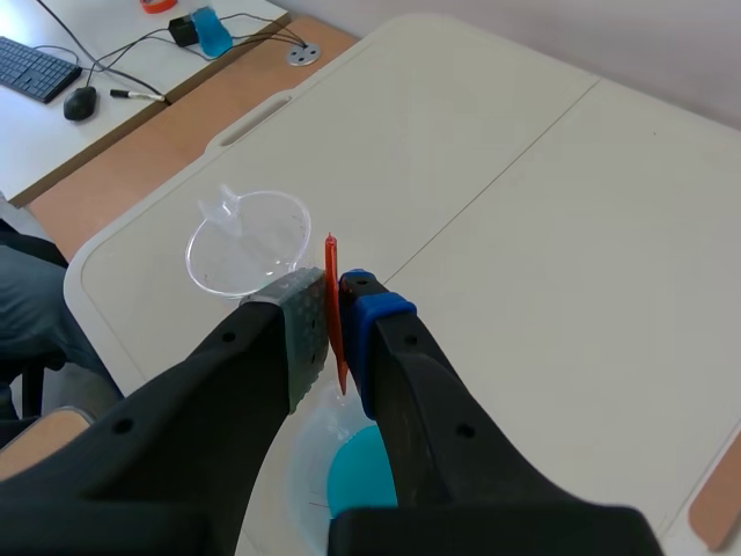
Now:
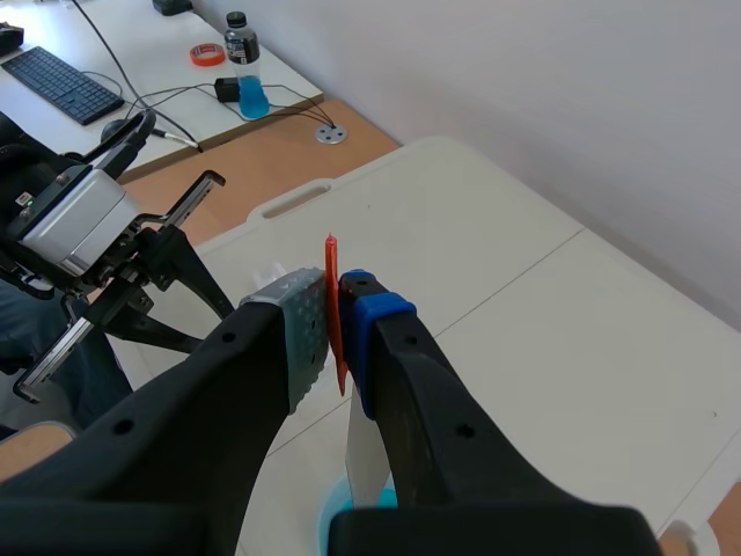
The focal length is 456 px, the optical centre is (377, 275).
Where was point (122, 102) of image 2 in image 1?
[79, 70]
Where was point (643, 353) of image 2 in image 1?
[693, 211]
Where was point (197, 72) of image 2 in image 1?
[151, 19]
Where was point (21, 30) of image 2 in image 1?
out of view
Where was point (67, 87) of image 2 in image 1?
[22, 67]
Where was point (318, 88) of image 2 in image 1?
[282, 8]
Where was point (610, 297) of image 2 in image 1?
[643, 152]
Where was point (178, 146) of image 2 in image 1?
[145, 103]
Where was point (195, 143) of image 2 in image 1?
[160, 96]
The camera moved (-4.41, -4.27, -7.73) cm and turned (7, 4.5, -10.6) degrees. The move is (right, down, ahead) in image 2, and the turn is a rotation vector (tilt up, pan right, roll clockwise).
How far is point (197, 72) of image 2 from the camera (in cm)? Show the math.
In image 1: (151, 19)
Lens distortion: small
Without the rotation = (151, 19) rotated by (-7, -4.5, 10.6) degrees = (167, 41)
Shift in y = 41 - 72 = -31 px
Pixels from centre = 41 - 275 = -234 px
Depth = (focal length * move down - pixels from centre * move ahead) / shift = (456 * (-4.27) - (-234) * (-7.73)) / (-31) = (-1947.12 - 1808.82) / (-31) = -3755.94 / (-31) = 121.2 cm
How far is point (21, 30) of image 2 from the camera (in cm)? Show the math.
In image 1: out of view, so can't triangulate
Depth by eye ≈ 124.5 cm
